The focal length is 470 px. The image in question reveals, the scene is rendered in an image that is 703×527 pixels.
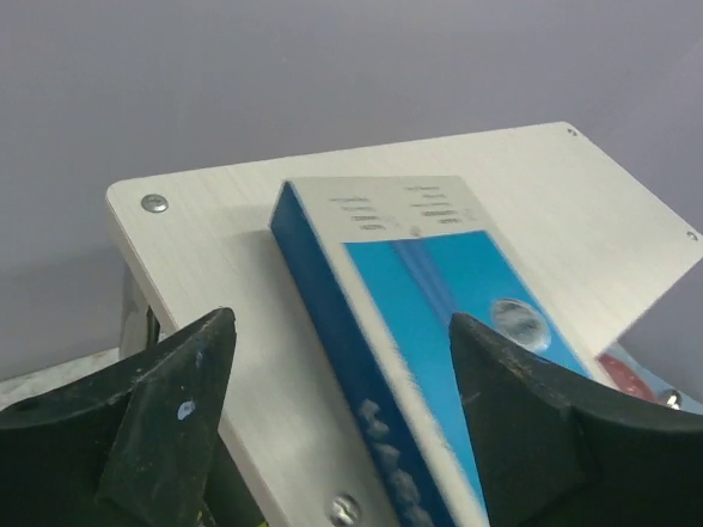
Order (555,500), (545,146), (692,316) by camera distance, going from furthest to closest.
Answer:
(692,316), (545,146), (555,500)

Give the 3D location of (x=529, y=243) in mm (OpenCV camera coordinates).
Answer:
(125, -14, 332)

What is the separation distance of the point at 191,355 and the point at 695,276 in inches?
37.87

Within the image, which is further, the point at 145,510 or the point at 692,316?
the point at 692,316

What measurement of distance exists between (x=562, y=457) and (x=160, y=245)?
175 millimetres

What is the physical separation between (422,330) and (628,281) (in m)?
0.251

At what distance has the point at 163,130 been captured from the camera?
13.81 inches

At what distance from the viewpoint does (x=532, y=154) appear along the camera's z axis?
1.444 ft

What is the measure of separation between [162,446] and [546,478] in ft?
0.240

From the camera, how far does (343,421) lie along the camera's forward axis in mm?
180

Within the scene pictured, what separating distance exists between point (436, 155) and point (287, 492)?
0.896ft

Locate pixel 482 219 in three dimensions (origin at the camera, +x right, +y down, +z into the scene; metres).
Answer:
(0.070, -0.024, 0.251)

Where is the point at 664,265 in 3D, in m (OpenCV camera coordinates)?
(0.266, 0.002, 0.399)

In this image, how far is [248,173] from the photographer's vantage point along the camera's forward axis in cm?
25.4

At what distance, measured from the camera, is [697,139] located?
78.5 cm

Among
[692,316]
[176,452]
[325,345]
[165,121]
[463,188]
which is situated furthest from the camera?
[692,316]

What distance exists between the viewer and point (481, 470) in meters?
0.119

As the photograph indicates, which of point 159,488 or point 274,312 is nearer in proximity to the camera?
point 159,488

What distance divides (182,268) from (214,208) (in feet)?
0.137

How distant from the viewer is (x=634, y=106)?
841 millimetres

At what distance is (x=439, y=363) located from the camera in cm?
17.6

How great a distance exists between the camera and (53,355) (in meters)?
0.482

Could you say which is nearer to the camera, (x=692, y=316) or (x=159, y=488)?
(x=159, y=488)
